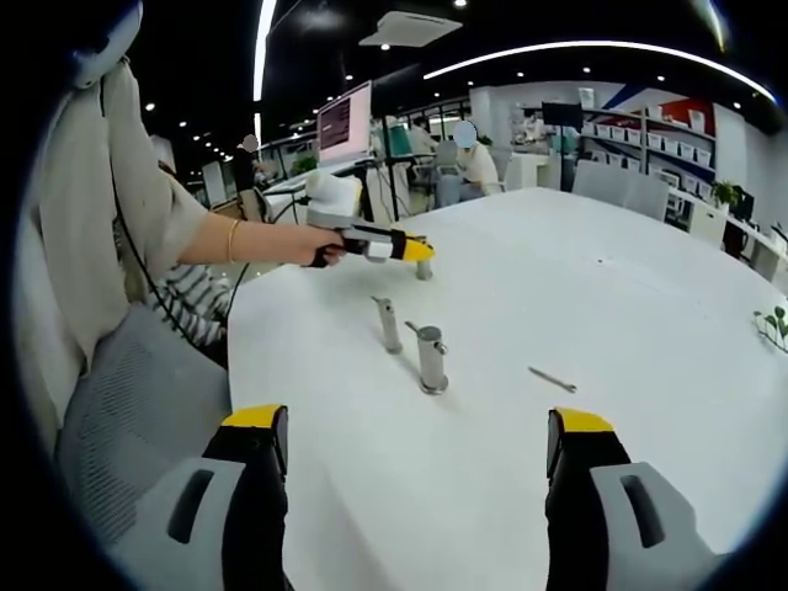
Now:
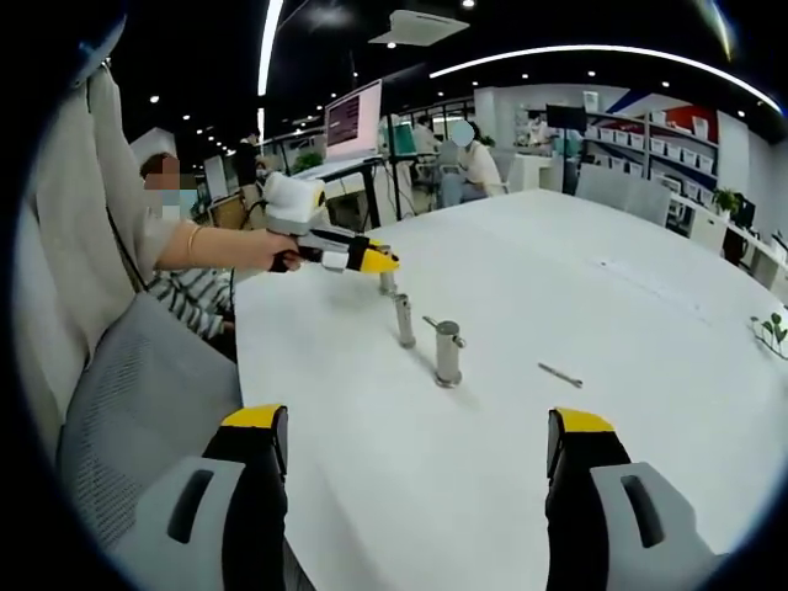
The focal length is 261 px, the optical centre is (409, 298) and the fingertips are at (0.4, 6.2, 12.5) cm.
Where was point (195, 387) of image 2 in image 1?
[188, 394]
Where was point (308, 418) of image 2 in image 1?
[307, 419]
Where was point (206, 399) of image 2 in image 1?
[198, 407]
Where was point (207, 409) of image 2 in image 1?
[200, 416]
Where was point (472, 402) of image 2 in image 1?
[460, 407]
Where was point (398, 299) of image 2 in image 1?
[381, 304]
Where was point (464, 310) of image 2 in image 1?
[454, 313]
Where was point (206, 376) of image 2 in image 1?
[198, 383]
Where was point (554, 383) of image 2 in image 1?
[545, 388]
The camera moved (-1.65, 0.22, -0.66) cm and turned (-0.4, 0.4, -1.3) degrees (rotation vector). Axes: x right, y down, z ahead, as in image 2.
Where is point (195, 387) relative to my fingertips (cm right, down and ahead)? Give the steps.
Same point in image 1: (188, 394)
Lens distortion: too large to triangulate
Estimated depth ≈ 20.3 cm
Right of the camera ≈ -23.7 cm
Down from the camera ≈ 9.8 cm
Offset = (right, down, depth) − fingertips = (-23.7, 9.8, 20.3) − (0.4, 6.2, 12.5) = (-24.1, 3.6, 7.8) cm
Between the fingers? no
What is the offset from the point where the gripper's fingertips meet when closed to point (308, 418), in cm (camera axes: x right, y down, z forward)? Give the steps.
Same point in image 1: (307, 419)
Lens distortion: too large to triangulate
Estimated depth ≈ 21.5 cm
Right of the camera ≈ -9.5 cm
Down from the camera ≈ 11.3 cm
Offset = (right, down, depth) − fingertips = (-9.5, 11.3, 21.5) − (0.4, 6.2, 12.5) = (-9.9, 5.1, 9.0) cm
Between the fingers? no
